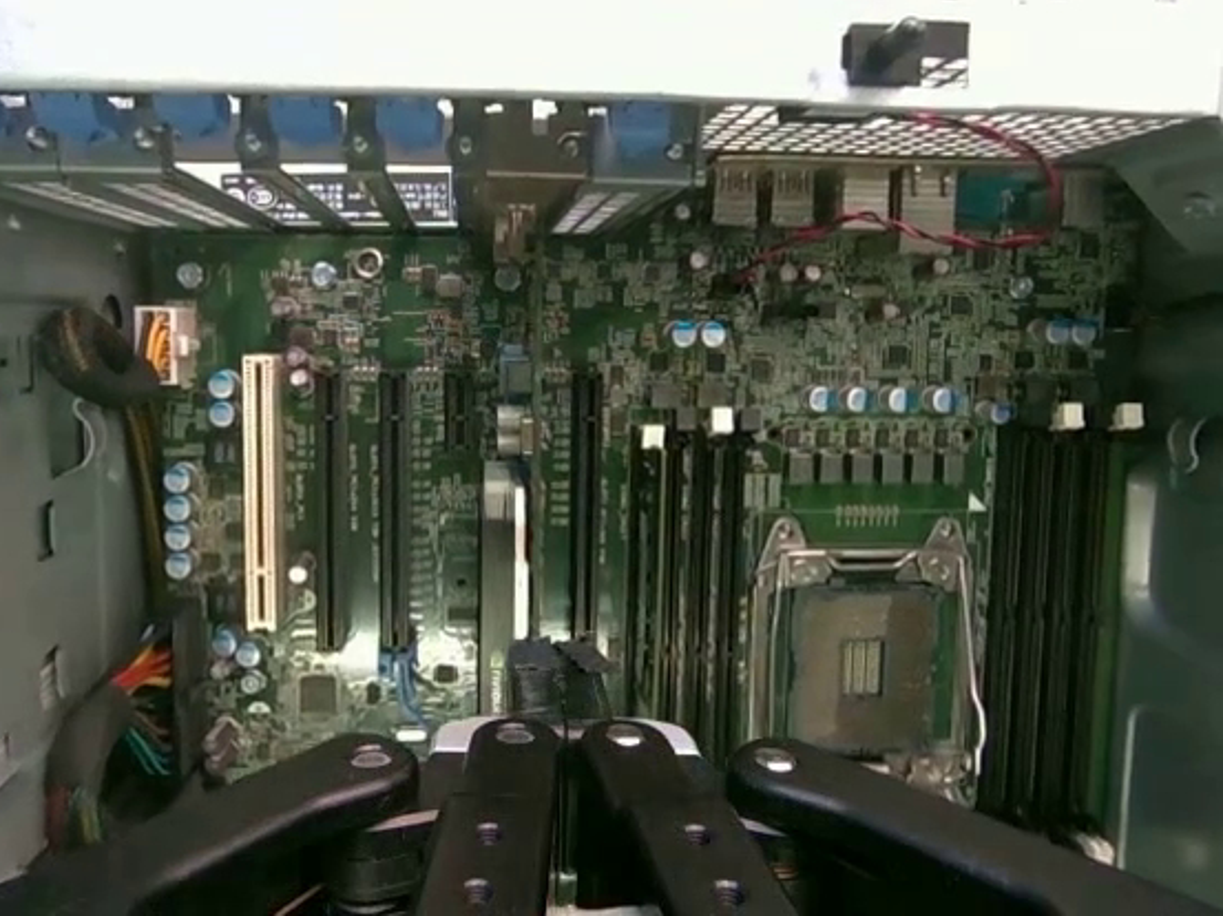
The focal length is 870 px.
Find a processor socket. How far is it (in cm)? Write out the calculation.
Position in the image: (861, 662)
Opposite edges: (753, 647), (974, 647)
Span in the image = 974 - 753 = 221 px
Actual span ~ 7.7 cm
Depth = focal length * actual span / span in the image = 870 * 7.7 / 221 = 30.3 cm
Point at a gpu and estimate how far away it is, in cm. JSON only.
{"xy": [500, 563], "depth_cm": 28.3}
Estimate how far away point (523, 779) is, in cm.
9.6
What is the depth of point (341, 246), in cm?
27.5
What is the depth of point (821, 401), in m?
0.28
